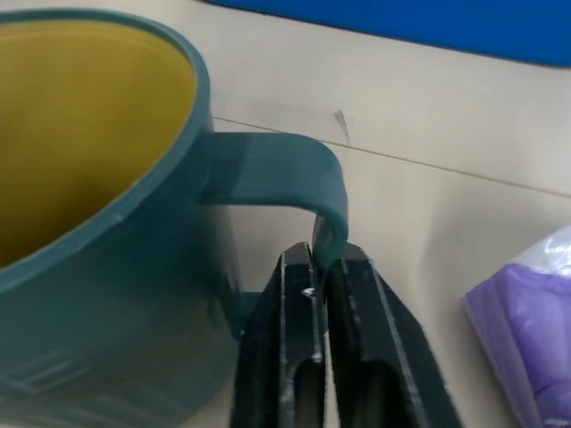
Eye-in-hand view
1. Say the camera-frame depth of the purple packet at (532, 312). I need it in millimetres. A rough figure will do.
102 millimeters.
